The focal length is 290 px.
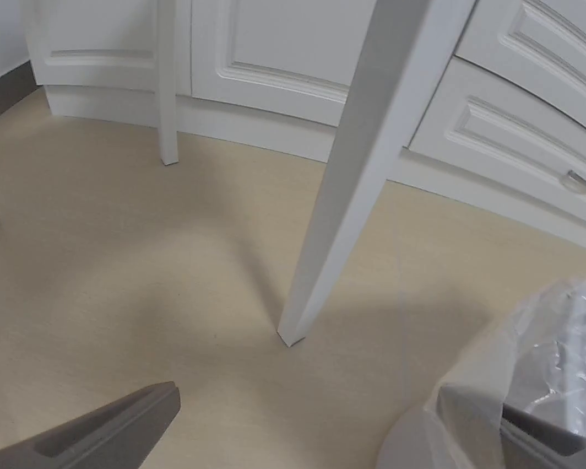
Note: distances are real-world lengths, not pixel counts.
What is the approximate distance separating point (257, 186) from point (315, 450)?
0.388 m

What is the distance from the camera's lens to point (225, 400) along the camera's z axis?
260 millimetres

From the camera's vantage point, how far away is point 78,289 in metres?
0.305

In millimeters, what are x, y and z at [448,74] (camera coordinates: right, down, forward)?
(238, -251, 375)

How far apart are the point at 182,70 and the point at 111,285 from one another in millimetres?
367

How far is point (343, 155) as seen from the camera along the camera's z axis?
0.138 m

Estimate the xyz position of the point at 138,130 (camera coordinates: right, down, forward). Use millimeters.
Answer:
(-318, -215, 533)

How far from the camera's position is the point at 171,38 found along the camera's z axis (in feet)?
1.074

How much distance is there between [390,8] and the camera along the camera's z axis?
0.288ft

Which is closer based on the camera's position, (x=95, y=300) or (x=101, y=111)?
(x=95, y=300)

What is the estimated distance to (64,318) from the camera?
27.7 cm

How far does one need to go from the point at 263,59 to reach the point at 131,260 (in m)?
0.358

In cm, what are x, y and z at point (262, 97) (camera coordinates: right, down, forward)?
(-5.3, -23.4, 46.2)

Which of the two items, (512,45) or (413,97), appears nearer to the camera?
(413,97)

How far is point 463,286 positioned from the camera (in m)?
0.409

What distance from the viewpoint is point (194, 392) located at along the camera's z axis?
10.22 inches

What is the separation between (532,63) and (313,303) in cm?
48.6

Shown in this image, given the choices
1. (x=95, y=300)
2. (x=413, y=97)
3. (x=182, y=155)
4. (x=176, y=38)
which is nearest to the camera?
(x=413, y=97)

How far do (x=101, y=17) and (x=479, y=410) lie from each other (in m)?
0.656

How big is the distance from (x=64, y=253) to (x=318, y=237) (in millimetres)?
363

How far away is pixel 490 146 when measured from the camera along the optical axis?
1.460 ft

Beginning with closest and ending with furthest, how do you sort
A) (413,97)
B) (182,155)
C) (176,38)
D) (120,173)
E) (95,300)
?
(413,97), (95,300), (176,38), (120,173), (182,155)

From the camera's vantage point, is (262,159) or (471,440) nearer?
(471,440)
